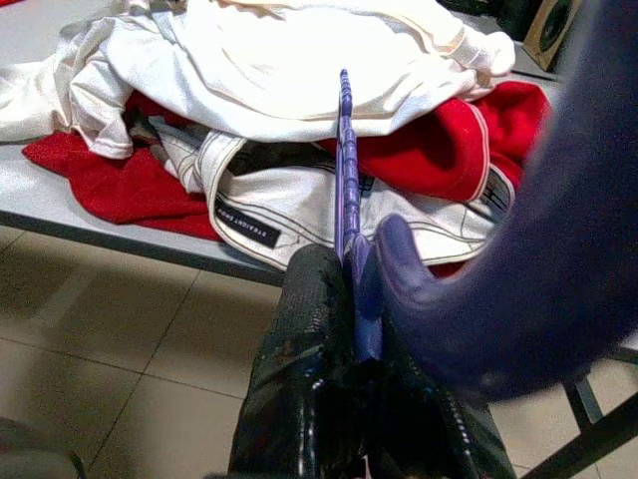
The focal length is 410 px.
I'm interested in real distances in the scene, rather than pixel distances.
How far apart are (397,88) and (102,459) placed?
0.90 metres

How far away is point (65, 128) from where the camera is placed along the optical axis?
1.170 ft

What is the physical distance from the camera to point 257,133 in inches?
10.33

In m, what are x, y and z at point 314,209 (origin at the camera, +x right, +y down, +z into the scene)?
(-0.001, -0.019, 0.292)

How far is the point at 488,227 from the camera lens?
0.948ft

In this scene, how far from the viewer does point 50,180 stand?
31.1 centimetres

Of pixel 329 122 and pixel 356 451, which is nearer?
pixel 356 451

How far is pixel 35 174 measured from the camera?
1.031 feet

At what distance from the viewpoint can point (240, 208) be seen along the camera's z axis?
277 mm

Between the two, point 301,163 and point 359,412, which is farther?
point 301,163

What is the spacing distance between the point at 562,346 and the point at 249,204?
0.832 ft

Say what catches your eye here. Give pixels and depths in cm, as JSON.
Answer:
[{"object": "black label", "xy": [246, 223], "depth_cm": 27.3}, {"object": "white garment", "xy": [299, 215], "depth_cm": 28.7}]

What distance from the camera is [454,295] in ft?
0.18

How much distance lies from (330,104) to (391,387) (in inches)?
9.04

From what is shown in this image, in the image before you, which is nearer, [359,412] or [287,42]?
[359,412]

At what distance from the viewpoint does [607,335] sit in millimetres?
40

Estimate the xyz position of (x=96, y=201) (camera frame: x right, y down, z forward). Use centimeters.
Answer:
(-16.1, -2.5, 29.3)

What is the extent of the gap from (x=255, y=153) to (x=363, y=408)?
0.26 meters
